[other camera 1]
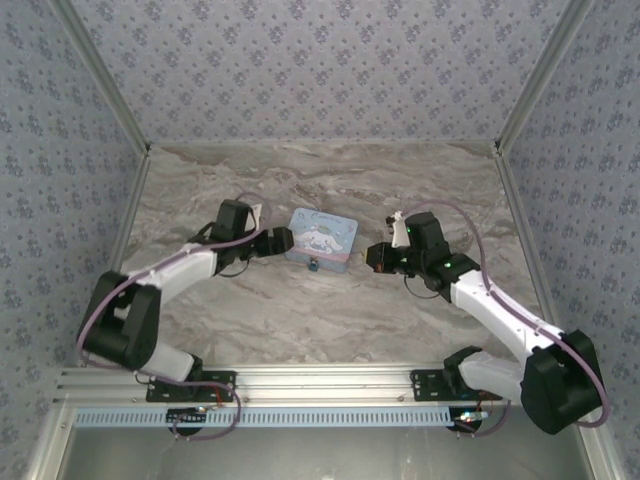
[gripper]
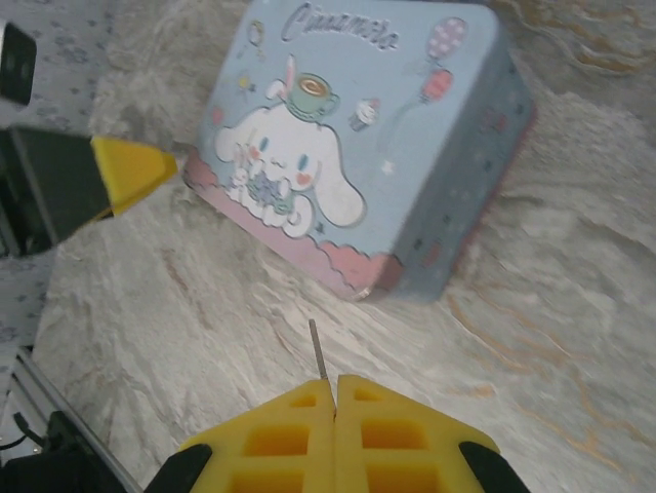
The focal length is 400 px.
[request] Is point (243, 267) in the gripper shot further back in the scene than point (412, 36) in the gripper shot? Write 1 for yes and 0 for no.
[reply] 1
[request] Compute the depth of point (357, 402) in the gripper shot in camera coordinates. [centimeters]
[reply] 7.9 cm
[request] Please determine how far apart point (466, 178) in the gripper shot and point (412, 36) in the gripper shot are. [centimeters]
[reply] 6.5 cm
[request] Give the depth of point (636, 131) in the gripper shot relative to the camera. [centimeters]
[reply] 17.7 cm
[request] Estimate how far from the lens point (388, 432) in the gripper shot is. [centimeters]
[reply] 7.2 cm
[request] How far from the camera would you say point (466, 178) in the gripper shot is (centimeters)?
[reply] 17.9 cm
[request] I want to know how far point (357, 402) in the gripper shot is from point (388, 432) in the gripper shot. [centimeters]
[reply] 0.9 cm
